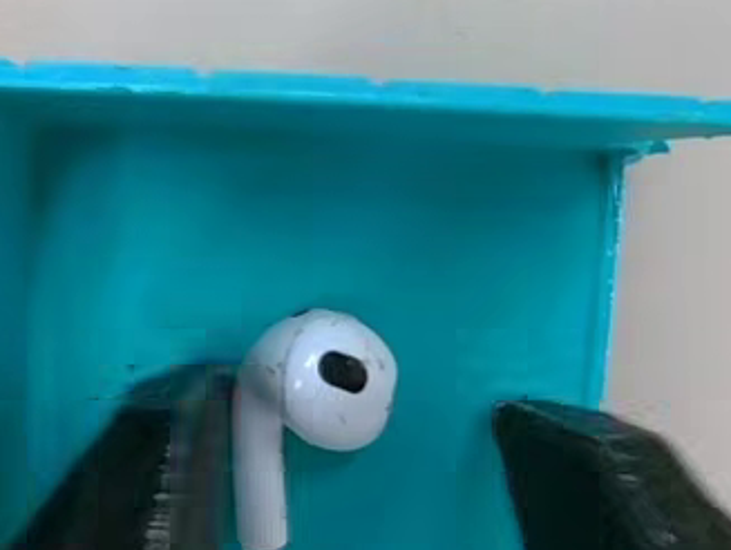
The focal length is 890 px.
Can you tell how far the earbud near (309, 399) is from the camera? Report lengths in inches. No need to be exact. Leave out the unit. 4
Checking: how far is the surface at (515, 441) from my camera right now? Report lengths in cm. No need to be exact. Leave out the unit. 10
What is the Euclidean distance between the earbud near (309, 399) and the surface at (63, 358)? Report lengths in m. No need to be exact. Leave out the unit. 0.03
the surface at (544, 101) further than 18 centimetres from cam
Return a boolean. False
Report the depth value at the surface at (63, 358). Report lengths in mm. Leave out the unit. 102
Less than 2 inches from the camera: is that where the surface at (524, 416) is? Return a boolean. False
